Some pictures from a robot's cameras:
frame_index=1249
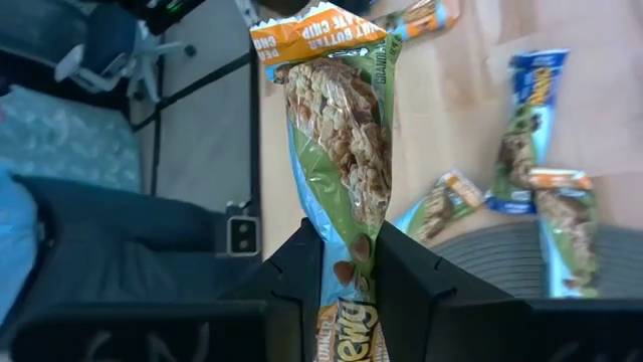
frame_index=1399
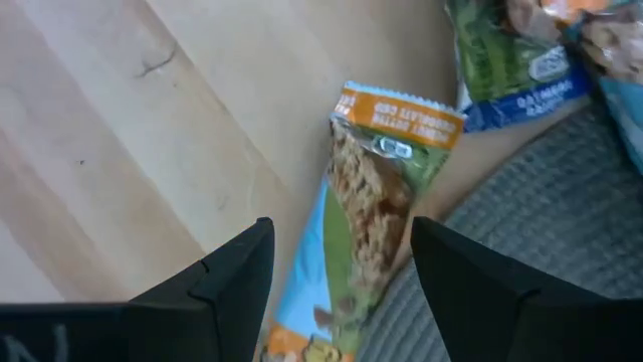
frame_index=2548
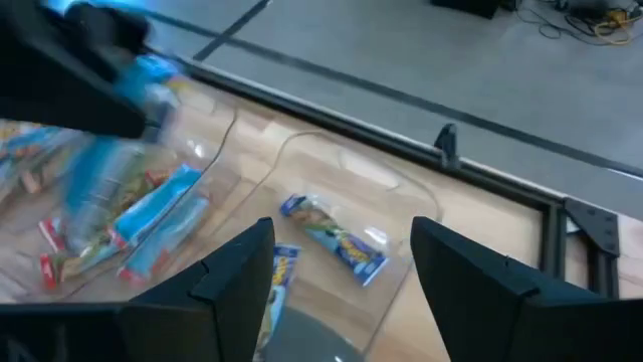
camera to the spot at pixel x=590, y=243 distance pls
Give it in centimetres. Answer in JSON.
{"result_cm": 40.8}
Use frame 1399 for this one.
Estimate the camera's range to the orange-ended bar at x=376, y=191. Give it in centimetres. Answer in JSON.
{"result_cm": 10.5}
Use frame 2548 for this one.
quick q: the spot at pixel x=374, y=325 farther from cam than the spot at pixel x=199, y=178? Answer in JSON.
{"result": false}
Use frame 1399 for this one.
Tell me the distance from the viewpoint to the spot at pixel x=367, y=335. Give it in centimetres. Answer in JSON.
{"result_cm": 13.4}
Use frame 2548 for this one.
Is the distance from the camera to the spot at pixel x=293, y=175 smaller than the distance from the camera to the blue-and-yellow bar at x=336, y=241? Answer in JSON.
{"result": false}
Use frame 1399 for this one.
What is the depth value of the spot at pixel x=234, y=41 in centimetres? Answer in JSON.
{"result_cm": 12.8}
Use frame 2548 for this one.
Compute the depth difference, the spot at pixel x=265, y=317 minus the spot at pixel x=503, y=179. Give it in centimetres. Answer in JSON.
{"result_cm": -10.5}
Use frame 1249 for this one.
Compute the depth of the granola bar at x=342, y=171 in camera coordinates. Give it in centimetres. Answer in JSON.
{"result_cm": 8.9}
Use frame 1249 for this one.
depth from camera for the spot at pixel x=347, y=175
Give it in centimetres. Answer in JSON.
{"result_cm": 8.9}
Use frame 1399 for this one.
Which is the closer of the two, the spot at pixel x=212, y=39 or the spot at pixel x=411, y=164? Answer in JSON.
{"result": "spot at pixel x=411, y=164"}
